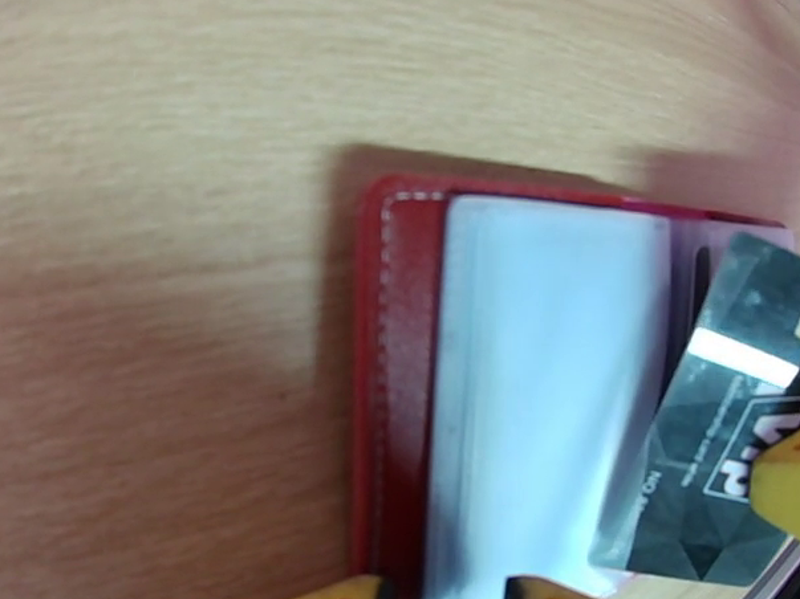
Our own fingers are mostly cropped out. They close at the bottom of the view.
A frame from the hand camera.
[INFO] in-plane offset from the gripper axis to the dark grey credit card seen at <750, 412> (mm; positive means left and down): (-68, -16)
[INFO] the dark grey credit card seen at <750, 412> approach depth from the gripper tips (mm): 30
